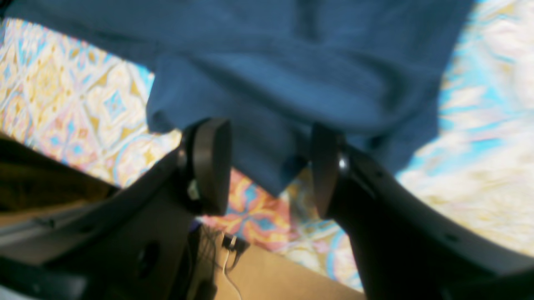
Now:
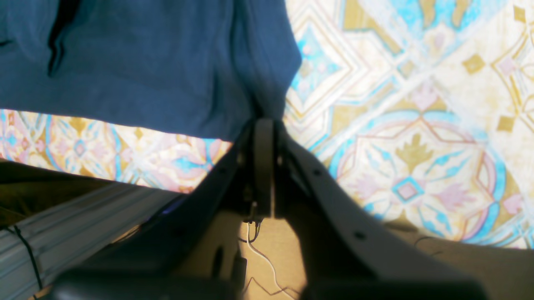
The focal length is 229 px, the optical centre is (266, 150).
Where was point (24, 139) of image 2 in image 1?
[94, 153]
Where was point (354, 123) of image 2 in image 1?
hidden
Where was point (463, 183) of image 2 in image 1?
hidden
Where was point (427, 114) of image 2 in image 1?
hidden
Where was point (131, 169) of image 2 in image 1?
hidden
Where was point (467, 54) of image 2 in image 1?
[430, 191]
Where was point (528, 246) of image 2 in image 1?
out of view
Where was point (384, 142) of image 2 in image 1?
hidden
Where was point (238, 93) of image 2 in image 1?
[280, 173]
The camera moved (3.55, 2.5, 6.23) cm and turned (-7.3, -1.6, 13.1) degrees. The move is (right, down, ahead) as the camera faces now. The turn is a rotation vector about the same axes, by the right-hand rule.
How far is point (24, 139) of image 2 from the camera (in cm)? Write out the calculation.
In image 1: (94, 153)
Lens distortion: small
Corrected for the turn = (94, 153) rotated by (7.3, 1.6, -13.1) degrees = (106, 162)
Disparity in x = 106 − 24 = 82 px
Pixels from centre = 106 − 266 = -160 px
Depth = (focal length × move right − pixels from centre × move ahead) ÷ disparity = (229 × 3.55 − (-160) × 6.23) ÷ 82 = (812.95 − (-996.8)) ÷ 82 = 1809.75 ÷ 82 = 22.1 cm
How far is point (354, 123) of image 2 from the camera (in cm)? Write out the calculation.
In image 1: hidden, so can't triangulate
Depth ≈ 12.7 cm
